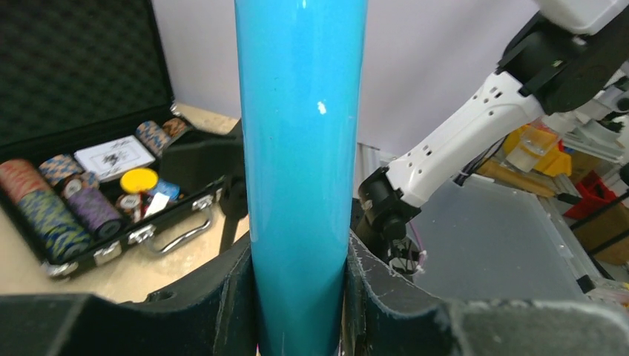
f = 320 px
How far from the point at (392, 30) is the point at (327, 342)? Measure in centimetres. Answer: Around 61.1 cm.
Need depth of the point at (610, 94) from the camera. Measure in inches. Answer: Around 24.5 in.
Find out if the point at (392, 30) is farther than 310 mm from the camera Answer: Yes.
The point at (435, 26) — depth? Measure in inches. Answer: Around 23.1 in.
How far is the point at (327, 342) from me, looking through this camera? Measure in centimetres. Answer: Around 10.9 cm.
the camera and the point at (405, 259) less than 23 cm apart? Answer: No.
